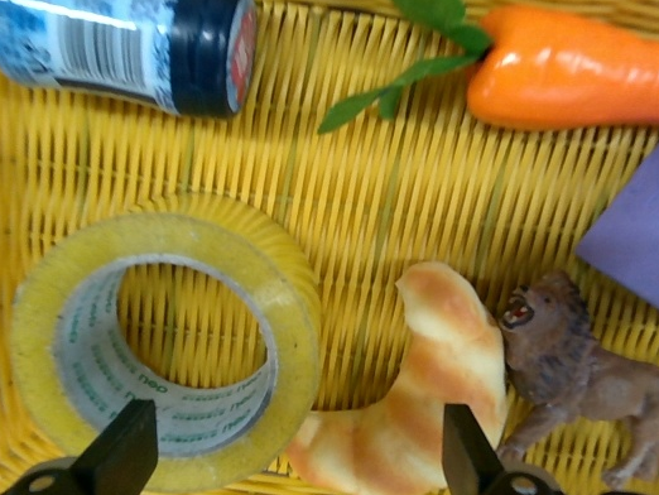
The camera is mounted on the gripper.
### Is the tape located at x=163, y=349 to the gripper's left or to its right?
Left for the tape located at x=163, y=349.

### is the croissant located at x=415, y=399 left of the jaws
no

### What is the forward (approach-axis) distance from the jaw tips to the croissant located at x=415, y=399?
Roughly 3.6 centimeters ahead of the tips.

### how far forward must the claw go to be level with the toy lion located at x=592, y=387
Something like 3.0 centimeters.

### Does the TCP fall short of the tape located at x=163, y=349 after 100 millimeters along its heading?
no

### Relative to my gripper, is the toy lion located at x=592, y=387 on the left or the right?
Going by the photo, right.

